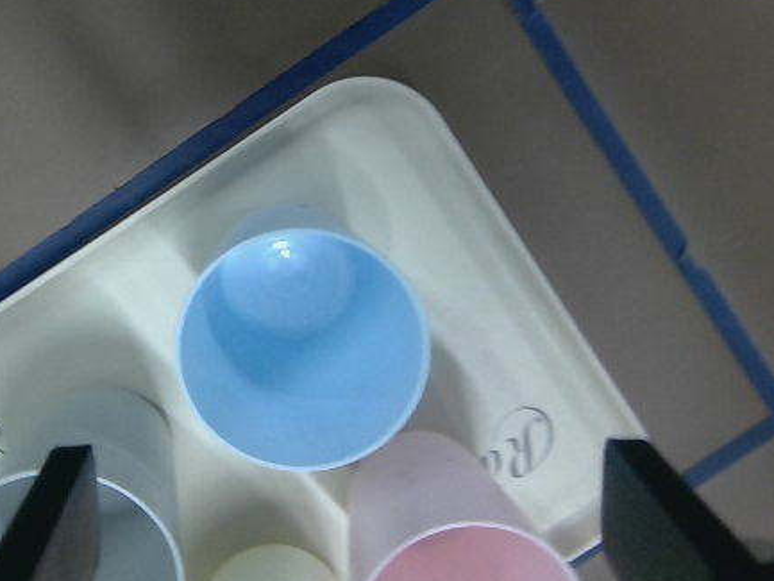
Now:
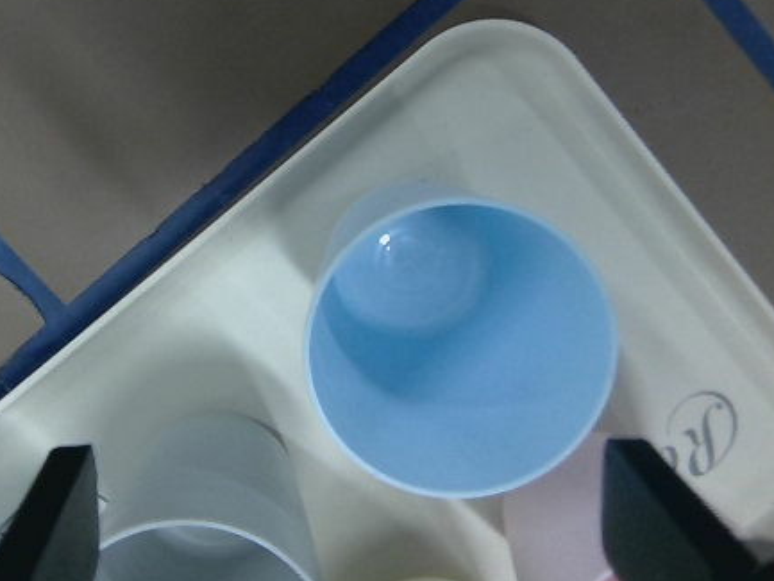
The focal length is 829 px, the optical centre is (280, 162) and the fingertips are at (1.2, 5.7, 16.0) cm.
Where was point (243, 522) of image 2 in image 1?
[123, 483]
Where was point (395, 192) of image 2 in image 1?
[276, 214]
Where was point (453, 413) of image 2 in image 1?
[300, 403]
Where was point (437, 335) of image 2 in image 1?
[304, 337]
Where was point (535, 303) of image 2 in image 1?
[377, 321]
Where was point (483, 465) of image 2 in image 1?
[317, 447]
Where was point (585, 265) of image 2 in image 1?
[413, 299]
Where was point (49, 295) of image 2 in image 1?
out of view
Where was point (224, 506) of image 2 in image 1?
[106, 467]
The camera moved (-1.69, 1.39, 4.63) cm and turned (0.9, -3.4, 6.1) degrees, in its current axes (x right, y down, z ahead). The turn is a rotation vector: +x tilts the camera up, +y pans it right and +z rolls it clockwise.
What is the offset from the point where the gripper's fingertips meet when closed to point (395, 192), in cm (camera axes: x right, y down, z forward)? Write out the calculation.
Match in image 1: (276, 214)
Lens distortion: small
Without the rotation = (276, 214) rotated by (-0.9, 3.4, -6.1) degrees = (331, 225)
Parallax in x = 331 - 395 = -64 px
Pixels from centre = 331 - 280 = 51 px
Depth = (focal length * move right - pixels from centre * move ahead) / parallax = (829 * (-1.69) - 51 * 4.63) / (-64) = (-1401.01 - 236.13) / (-64) = -1637.14 / (-64) = 25.6 cm
Right of the camera = (x - centre x) * depth / focal length = (395 - 280) * 25.6 / 829 = 3.6 cm
Down from the camera = (y - centre y) * depth / focal length = (192 - 162) * 25.6 / 829 = 0.9 cm
From the fingertips = (right, down, depth) - fingertips = (3.6, 0.9, 25.6) - (1.2, 5.7, 16.0) = (2.4, -4.8, 9.6) cm
Between the fingers? no
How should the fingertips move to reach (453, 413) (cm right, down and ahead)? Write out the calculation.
Match in image 1: (300, 403)
Lens distortion: small
Without the rotation = (300, 403) rotated by (-0.9, 3.4, -6.1) degrees = (376, 412)
Parallax in x = 376 - 453 = -77 px
Pixels from centre = 376 - 280 = 96 px
Depth = (focal length * move right - pixels from centre * move ahead) / parallax = (829 * (-1.69) - 96 * 4.63) / (-77) = (-1401.01 - 444.48) / (-77) = -1845.49 / (-77) = 24.0 cm
Right of the camera = (x - centre x) * depth / focal length = (453 - 280) * 24.0 / 829 = 5.0 cm
Down from the camera = (y - centre y) * depth / focal length = (413 - 162) * 24.0 / 829 = 7.3 cm
From the fingertips = (right, down, depth) - fingertips = (5.0, 7.3, 24.0) - (1.2, 5.7, 16.0) = (3.8, 1.6, 8.0) cm
Between the fingers? no
